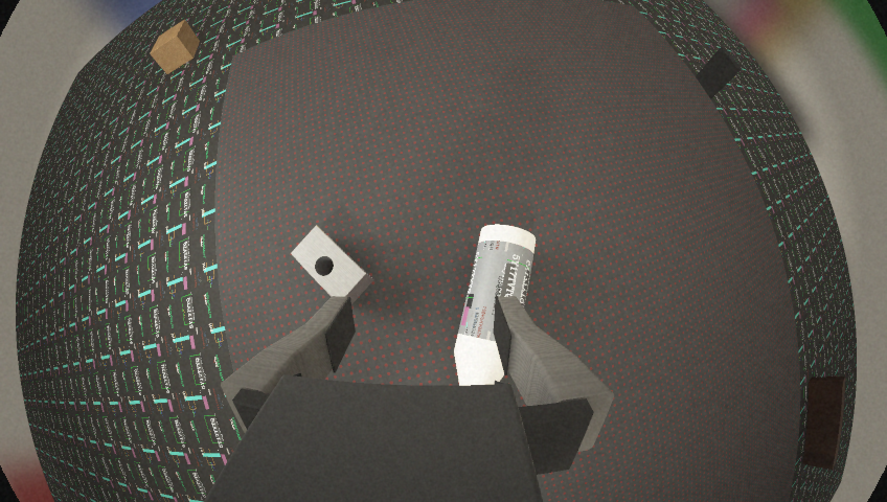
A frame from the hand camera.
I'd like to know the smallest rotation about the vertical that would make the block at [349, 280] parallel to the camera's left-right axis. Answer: approximately 41 deg
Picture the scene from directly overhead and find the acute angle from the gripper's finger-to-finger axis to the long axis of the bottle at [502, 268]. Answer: approximately 76 deg
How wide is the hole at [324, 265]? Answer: approximately 18 millimetres
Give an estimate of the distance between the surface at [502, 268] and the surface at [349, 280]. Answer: approximately 133 millimetres
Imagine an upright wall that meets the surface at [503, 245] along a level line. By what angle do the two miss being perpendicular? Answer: approximately 16 deg
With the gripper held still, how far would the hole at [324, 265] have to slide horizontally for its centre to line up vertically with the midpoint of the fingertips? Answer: approximately 106 millimetres
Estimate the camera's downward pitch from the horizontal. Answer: approximately 76 deg
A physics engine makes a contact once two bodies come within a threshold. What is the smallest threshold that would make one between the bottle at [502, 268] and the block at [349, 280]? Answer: approximately 91 millimetres
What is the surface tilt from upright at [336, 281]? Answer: approximately 90 deg
